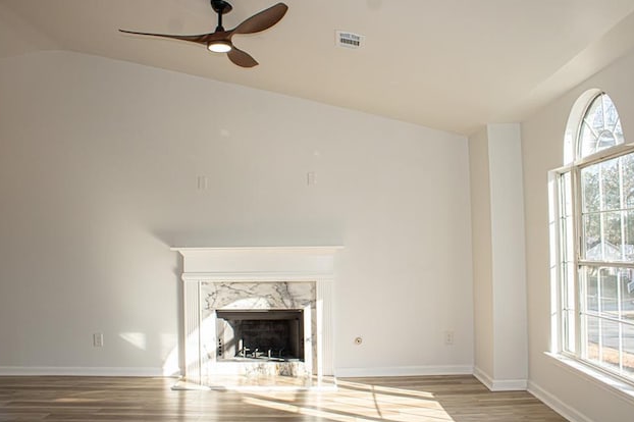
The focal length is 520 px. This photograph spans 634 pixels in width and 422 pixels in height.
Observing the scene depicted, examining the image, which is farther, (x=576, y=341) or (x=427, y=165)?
(x=427, y=165)

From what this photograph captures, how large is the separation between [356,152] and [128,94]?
2.42 meters

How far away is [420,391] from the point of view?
15.0ft

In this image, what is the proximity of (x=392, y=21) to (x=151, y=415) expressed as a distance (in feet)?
11.2

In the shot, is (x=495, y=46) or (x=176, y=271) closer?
(x=495, y=46)

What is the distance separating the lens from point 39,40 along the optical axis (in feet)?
16.4

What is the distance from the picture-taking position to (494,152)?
184 inches

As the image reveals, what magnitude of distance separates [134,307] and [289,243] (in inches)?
67.5

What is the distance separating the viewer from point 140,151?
17.4ft

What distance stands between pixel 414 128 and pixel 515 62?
1.88m

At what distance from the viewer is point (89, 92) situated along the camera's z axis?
5347 mm

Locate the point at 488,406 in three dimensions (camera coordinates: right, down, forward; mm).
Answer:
(1390, 1579, 4186)

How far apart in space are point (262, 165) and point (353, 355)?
2.11 m

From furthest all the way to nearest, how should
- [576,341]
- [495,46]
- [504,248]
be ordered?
[504,248], [576,341], [495,46]

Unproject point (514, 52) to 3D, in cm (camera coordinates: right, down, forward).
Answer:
(125, -100, 326)

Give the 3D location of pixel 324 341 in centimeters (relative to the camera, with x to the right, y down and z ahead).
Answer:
(7, 127, 503)

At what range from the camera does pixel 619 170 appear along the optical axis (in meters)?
3.35

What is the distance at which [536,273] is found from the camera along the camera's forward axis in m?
4.40

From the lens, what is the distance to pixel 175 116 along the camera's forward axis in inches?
209

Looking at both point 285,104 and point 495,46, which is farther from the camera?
point 285,104

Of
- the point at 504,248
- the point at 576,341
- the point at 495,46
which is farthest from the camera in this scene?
the point at 504,248

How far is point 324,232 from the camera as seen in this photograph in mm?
5220

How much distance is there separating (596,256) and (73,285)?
4.78 m
